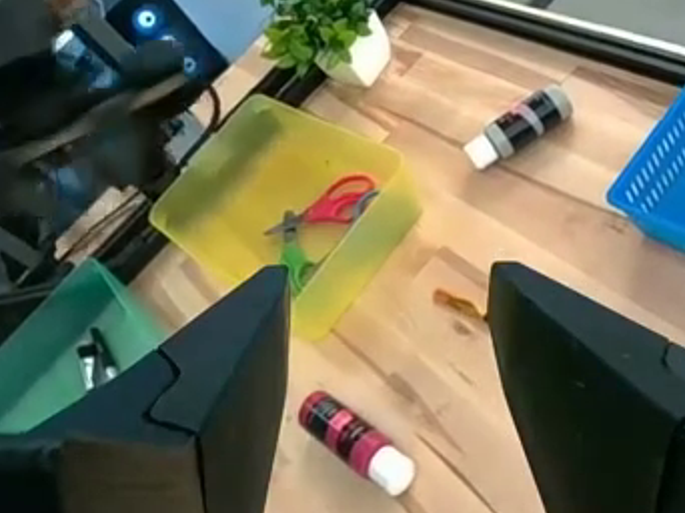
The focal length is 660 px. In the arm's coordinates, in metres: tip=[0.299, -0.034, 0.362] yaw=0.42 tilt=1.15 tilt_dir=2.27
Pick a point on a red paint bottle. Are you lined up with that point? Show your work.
Red paint bottle: at (333, 423)
Spot straight below the gripper: below the picture
Error right in the picture ≈ -0.221 m
Error up in the picture ≈ 0.130 m
Picture right, in the arm's axes = (cos(yaw), sin(yaw)) = (cos(0.42), sin(0.42)) = (0.913, 0.408)
Picture up, in the arm's axes = (-sin(yaw), cos(yaw)) = (-0.408, 0.913)
Move = error right × picture right + error up × picture up = -0.221 × (0.913, 0.408) + 0.130 × (-0.408, 0.913) = (-0.255, 0.029) m
New position = tip + move = (0.299, -0.034) + (-0.255, 0.029) = (0.044, -0.005) m
Distance to move = √((-0.255)² + 0.029²) = 0.257 m
Lined up (within 0.02 m)? 0.257 ≥ 0.02, so no
